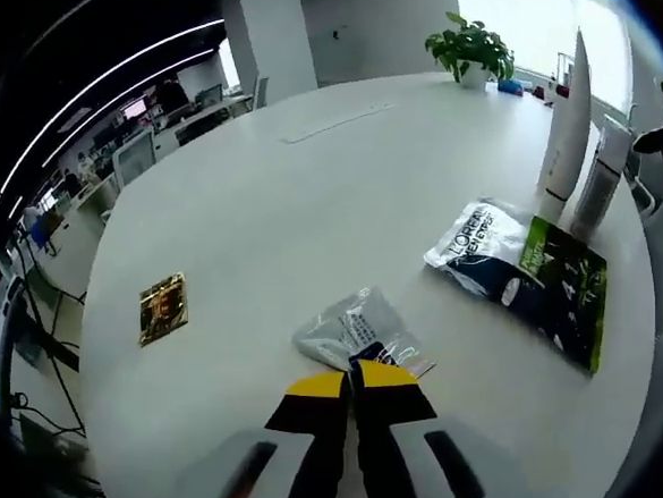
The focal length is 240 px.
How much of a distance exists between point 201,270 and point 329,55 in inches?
142.86

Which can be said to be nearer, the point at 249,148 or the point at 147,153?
the point at 249,148

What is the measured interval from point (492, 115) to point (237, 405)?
68.1cm

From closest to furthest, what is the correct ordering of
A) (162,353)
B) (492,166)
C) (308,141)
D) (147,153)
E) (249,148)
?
1. (162,353)
2. (492,166)
3. (308,141)
4. (249,148)
5. (147,153)

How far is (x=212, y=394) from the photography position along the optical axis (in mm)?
121

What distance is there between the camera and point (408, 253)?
0.17 m

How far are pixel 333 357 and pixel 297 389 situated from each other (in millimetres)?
50

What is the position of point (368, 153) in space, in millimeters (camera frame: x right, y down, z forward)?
(50, -130, 306)

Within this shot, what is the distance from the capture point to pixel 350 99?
2.001ft

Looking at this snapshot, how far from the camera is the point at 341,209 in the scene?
0.23 metres

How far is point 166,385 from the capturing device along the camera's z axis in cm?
12.6

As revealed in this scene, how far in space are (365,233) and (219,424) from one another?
180mm

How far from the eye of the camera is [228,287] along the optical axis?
0.18m

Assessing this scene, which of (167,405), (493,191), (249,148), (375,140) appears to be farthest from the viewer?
(249,148)

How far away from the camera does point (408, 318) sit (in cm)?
13.8

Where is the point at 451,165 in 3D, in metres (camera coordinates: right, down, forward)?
(0.147, -0.104, 0.256)

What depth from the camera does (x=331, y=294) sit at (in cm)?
16.1

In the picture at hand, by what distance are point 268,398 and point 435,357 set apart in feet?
0.33

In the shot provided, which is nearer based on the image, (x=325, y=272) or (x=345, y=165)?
(x=325, y=272)

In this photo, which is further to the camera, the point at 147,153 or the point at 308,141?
the point at 147,153

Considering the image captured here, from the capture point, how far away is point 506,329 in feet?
0.37

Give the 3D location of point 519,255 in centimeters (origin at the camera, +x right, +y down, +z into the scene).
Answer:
(14.2, 0.4, 14.1)

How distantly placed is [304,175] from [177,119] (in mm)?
3160
